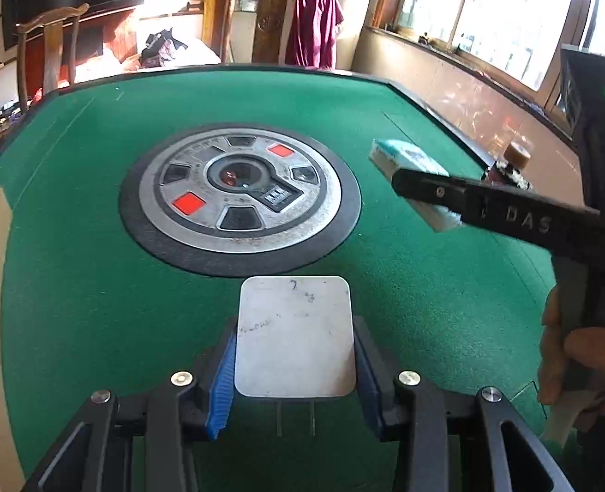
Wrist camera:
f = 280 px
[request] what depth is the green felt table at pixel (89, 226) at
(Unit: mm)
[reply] 190 millimetres
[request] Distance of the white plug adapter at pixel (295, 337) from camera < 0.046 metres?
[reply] No
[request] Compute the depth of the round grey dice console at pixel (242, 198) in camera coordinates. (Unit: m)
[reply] 0.237 metres
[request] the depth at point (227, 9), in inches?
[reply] 34.2 inches
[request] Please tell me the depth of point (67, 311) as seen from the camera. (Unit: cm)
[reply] 14.1 centimetres
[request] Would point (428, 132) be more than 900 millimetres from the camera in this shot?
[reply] No
